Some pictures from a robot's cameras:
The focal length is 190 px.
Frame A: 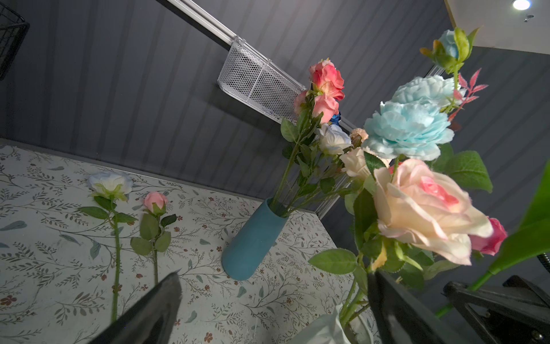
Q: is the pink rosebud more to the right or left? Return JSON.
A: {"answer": "right"}
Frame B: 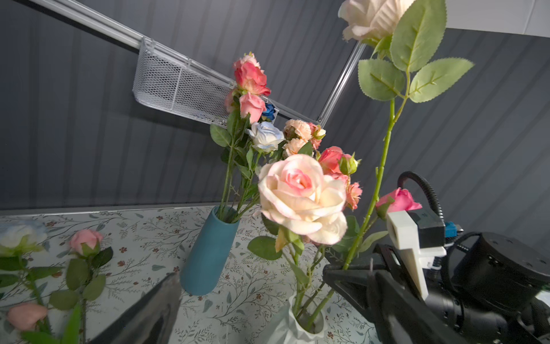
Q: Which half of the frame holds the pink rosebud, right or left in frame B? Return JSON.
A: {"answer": "left"}
